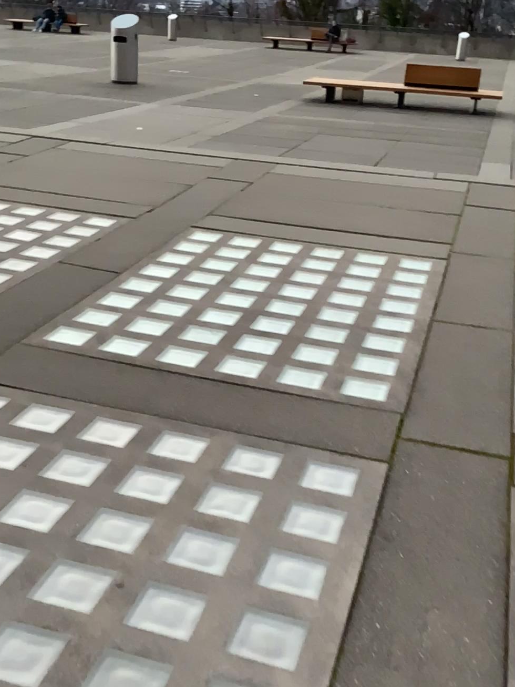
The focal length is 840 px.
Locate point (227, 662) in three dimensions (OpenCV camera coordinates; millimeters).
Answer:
(-72, 762, 1977)

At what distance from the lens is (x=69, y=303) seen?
4.15 metres

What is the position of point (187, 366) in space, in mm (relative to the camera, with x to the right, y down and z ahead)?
(-296, 98, 3559)

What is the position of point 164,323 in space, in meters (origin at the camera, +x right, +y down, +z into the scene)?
(-0.44, -0.10, 3.99)

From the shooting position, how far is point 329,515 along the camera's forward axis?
260cm

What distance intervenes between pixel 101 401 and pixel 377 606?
144 cm

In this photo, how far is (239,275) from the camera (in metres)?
4.68

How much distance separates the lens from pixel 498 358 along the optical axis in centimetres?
387

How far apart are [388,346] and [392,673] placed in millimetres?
2106

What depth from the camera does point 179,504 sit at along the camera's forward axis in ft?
8.59

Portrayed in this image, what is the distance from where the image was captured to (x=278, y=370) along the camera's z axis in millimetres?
3585

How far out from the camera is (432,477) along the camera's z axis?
287cm

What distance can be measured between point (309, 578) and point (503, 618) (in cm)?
51

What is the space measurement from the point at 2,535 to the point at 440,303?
279 centimetres

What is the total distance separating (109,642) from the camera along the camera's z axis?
201 centimetres

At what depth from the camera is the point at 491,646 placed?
6.89 feet
